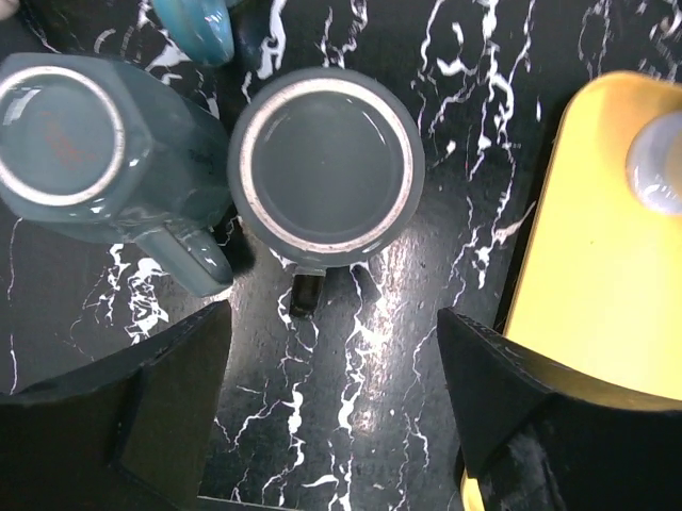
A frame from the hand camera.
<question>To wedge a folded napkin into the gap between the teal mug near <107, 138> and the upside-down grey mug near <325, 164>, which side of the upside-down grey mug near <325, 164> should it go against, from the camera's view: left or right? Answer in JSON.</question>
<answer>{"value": "left"}</answer>
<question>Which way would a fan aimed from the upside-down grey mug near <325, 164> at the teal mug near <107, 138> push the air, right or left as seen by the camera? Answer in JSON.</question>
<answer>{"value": "left"}</answer>
